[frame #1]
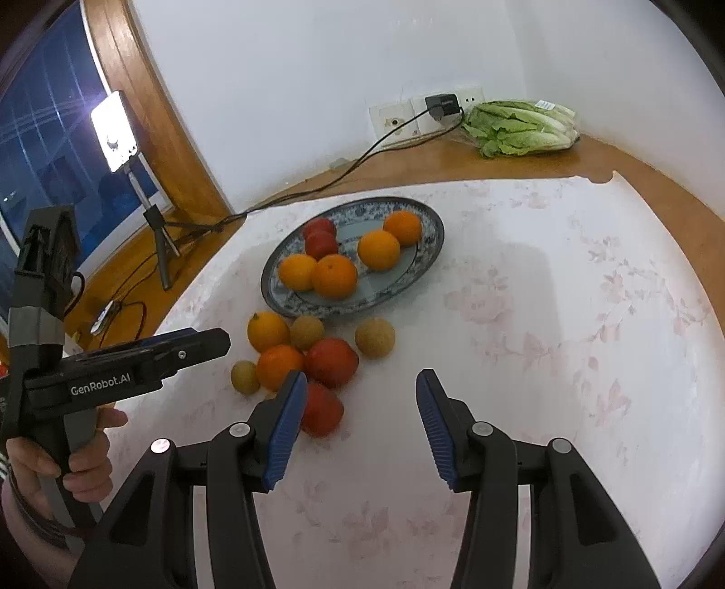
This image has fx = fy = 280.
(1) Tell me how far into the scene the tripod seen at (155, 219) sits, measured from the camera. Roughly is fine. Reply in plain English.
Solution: Approximately 384 mm.
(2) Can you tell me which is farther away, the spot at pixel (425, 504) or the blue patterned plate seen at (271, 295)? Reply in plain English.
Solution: The blue patterned plate seen at (271, 295).
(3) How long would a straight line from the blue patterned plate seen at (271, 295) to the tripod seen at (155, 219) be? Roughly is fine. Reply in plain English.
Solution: Estimated: 358 mm.
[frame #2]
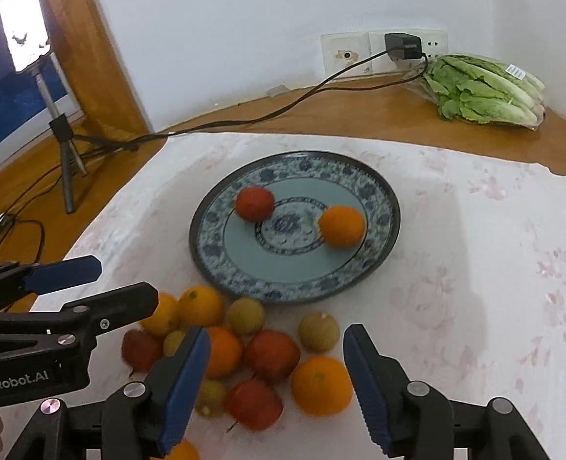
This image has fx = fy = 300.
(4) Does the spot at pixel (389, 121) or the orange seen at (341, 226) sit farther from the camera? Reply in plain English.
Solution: The spot at pixel (389, 121) is the farther one.
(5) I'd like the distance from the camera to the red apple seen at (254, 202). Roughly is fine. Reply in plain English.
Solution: It's 245 mm away.
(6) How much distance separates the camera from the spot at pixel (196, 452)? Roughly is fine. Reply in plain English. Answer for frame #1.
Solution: Maybe 62 mm.
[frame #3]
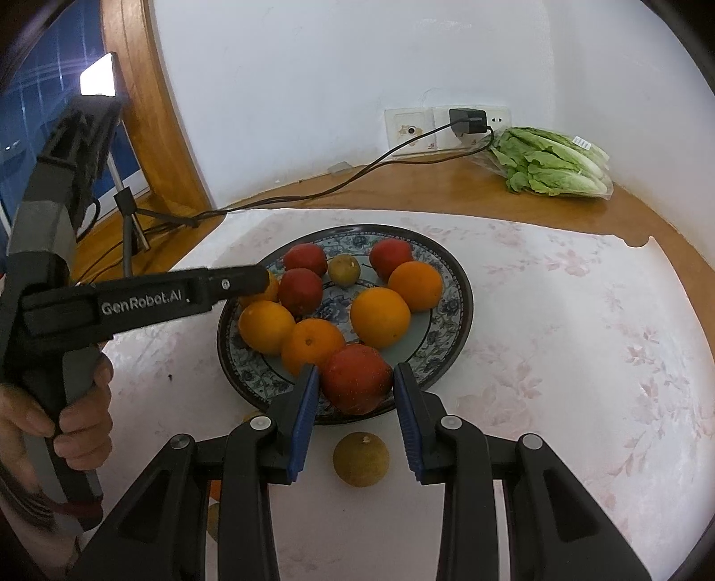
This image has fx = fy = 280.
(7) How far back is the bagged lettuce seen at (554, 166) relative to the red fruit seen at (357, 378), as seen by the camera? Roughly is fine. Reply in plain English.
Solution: The bagged lettuce seen at (554, 166) sits 157 mm further back.
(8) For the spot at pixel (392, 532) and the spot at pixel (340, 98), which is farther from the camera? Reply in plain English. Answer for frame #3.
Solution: The spot at pixel (340, 98) is the farther one.
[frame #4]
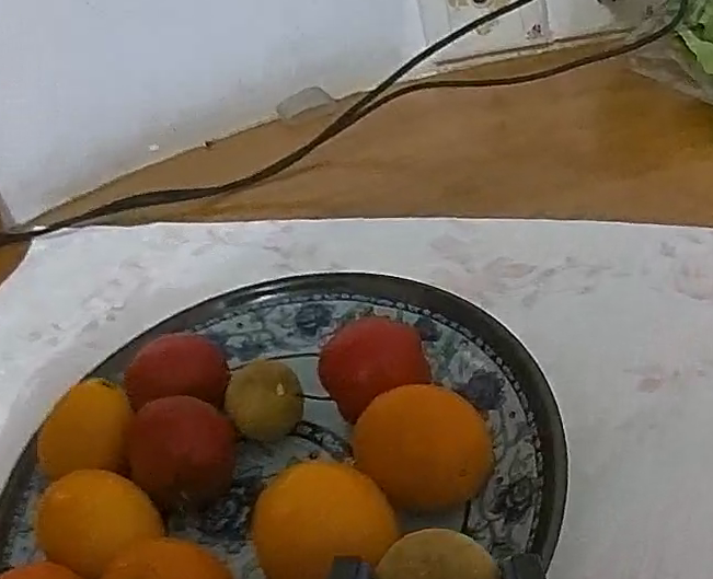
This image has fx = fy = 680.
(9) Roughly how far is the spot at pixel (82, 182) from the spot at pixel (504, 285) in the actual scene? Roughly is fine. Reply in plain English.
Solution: I get 344 mm.
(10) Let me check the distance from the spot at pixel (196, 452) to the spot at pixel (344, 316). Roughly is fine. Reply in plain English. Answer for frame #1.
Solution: Estimated: 140 mm.
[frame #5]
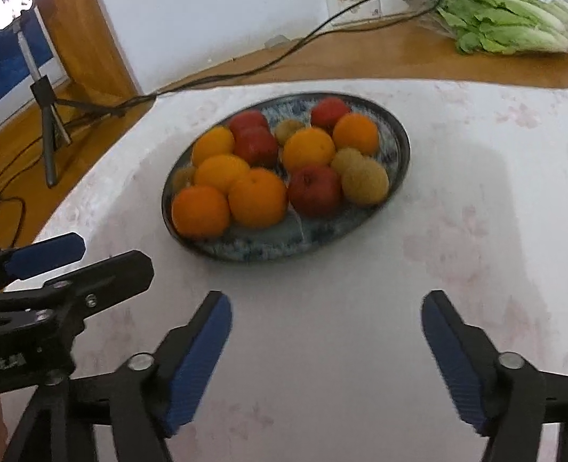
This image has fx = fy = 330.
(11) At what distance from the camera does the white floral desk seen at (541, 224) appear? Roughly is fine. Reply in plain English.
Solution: It's about 147 mm away.
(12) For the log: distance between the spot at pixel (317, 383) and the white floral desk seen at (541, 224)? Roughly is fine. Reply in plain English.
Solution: The distance is about 151 mm.
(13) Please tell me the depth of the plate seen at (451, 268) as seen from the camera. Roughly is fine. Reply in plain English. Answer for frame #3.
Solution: I'd say 184 mm.
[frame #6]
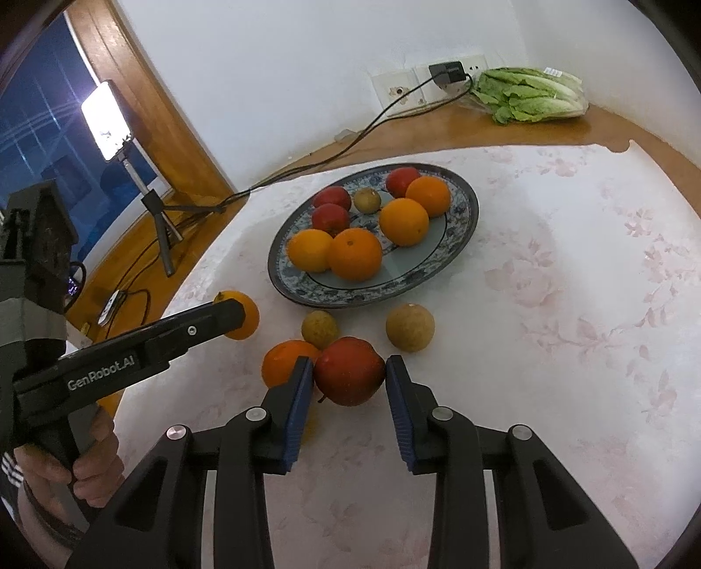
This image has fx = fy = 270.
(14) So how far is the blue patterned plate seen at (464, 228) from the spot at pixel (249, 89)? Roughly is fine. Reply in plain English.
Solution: About 438 mm, straight-line.
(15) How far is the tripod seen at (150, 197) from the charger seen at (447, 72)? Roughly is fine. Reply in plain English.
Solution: Close to 553 mm.
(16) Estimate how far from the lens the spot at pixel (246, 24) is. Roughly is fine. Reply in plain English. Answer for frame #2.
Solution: I'd say 405 mm.
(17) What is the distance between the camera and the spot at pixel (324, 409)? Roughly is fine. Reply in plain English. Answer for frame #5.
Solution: It's about 128 mm away.
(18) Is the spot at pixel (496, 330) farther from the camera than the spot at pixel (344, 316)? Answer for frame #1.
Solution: no
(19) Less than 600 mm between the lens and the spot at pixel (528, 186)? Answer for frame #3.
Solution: yes
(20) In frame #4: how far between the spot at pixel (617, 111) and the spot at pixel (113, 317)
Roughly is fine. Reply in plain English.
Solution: Roughly 284 mm in a straight line.
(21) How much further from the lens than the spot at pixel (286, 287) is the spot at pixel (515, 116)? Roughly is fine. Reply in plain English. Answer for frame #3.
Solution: That's about 218 mm.
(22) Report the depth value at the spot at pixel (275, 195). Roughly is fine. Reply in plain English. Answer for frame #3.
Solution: Approximately 411 mm.
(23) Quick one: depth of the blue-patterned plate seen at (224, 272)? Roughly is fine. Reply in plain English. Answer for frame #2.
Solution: Depth: 225 mm.
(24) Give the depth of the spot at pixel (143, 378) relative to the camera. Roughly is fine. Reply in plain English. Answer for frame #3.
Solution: Maybe 176 mm.
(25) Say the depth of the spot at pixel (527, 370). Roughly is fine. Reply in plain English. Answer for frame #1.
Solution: Around 141 mm.
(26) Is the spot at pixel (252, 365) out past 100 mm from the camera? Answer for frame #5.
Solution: yes
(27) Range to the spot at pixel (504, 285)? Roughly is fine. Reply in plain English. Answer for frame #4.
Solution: The camera is 243 mm from the spot at pixel (504, 285).
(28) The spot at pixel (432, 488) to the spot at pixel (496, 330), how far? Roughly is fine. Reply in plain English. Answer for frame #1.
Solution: approx 105 mm
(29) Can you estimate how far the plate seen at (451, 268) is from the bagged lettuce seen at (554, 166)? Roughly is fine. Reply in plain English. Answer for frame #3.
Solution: Roughly 268 mm in a straight line.
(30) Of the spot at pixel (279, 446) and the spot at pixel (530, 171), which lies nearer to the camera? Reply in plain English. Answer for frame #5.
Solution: Looks like the spot at pixel (279, 446).
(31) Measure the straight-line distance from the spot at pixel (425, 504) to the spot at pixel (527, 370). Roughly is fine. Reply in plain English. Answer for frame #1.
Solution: Straight line: 94 mm.
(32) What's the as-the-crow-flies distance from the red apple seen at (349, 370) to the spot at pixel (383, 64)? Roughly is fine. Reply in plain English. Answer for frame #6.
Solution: The distance is about 521 mm.
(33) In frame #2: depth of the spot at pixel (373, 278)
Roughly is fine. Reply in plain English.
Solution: That's 210 mm.
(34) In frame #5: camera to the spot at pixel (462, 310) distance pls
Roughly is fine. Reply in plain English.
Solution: The camera is 136 mm from the spot at pixel (462, 310).
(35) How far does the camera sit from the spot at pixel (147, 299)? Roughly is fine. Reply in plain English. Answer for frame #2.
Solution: 139 mm.
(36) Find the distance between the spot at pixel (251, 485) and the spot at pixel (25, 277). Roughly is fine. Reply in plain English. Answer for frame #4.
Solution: I'd say 254 mm.
